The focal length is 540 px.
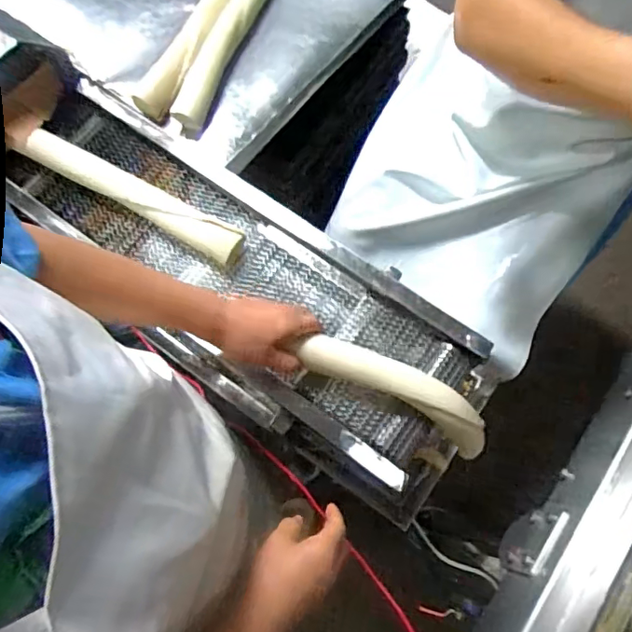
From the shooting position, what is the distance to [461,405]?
0.65 m

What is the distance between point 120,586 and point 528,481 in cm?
123.4

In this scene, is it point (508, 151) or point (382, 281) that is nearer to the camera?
point (382, 281)

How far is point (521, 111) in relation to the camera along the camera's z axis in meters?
0.75

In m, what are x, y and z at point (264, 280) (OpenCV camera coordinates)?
(-0.070, -0.049, 0.731)

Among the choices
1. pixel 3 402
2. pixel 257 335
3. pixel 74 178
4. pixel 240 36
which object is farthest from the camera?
pixel 240 36

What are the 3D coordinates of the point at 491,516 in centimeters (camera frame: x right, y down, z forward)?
(42.7, 48.8, 128.2)

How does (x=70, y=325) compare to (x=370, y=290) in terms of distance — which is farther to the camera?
(x=370, y=290)

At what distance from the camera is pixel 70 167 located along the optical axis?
751 mm

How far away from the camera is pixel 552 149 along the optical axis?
0.79 m

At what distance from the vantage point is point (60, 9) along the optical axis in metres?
0.91

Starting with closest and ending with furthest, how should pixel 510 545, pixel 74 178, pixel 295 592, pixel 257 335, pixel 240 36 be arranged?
1. pixel 295 592
2. pixel 257 335
3. pixel 510 545
4. pixel 74 178
5. pixel 240 36

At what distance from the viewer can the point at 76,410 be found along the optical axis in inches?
10.65

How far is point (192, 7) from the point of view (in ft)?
2.93

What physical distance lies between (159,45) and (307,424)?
0.65 m

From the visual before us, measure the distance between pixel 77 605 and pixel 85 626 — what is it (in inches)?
0.40

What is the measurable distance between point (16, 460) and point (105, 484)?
0.05 meters

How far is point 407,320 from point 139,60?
591mm

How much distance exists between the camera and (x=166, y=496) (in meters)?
0.34

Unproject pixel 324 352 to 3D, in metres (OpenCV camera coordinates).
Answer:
(0.011, 0.044, 0.641)

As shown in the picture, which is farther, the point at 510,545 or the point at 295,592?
the point at 510,545

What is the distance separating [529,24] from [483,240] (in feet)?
1.23

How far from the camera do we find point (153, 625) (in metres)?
0.29
